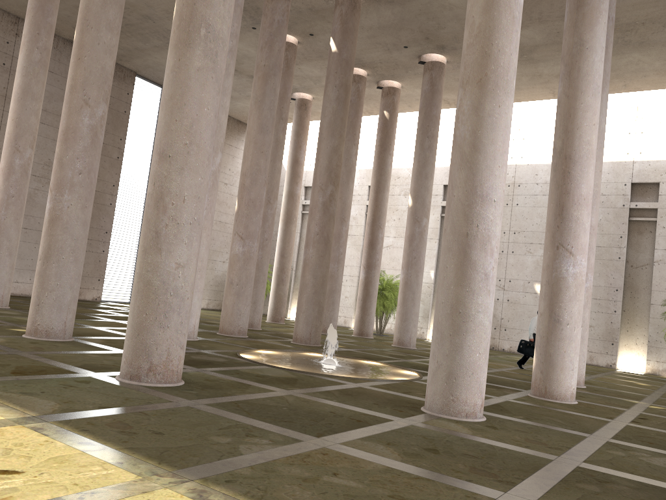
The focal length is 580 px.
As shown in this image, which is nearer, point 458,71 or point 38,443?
point 38,443

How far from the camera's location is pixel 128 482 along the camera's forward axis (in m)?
3.85

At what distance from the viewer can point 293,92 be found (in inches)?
1040

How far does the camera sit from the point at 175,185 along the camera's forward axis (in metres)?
7.57

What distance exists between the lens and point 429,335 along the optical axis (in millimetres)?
26974

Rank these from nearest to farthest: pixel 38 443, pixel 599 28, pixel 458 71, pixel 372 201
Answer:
pixel 38 443 → pixel 599 28 → pixel 458 71 → pixel 372 201

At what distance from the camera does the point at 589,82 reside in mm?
11081

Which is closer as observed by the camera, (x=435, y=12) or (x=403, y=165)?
(x=435, y=12)

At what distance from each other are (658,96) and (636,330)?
366 inches

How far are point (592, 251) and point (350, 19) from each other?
9.36 meters

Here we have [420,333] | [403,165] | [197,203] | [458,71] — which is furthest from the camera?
[403,165]

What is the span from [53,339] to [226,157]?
2179cm

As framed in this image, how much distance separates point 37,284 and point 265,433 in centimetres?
700

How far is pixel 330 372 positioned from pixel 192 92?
18.8ft

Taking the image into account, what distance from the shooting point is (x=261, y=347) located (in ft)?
45.5

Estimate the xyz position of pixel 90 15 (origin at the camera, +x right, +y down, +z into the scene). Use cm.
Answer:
(-461, -445, 1098)

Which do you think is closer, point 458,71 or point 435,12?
point 435,12

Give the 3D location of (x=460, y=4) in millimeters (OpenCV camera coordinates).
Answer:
(3805, -7310, 17172)

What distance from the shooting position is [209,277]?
30672 millimetres

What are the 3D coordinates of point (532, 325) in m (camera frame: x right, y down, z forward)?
(5.88, 2.22, 17.02)

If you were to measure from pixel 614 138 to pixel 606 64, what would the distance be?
10.2 meters

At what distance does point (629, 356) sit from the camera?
73.1 ft

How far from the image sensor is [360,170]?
30.2 m
